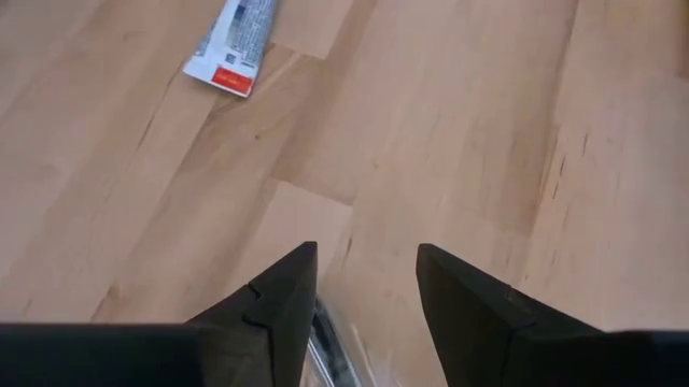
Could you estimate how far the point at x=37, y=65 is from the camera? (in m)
It's roughly 0.186 meters from the lens.
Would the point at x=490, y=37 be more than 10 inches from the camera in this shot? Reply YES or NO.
NO
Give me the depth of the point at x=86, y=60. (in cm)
Estimated at 18.9 centimeters.
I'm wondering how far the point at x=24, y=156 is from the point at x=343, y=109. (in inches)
I get 6.4 inches.
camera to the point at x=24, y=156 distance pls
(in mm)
About 171 millimeters.
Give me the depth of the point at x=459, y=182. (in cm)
Somewhere near 18.2 centimeters.
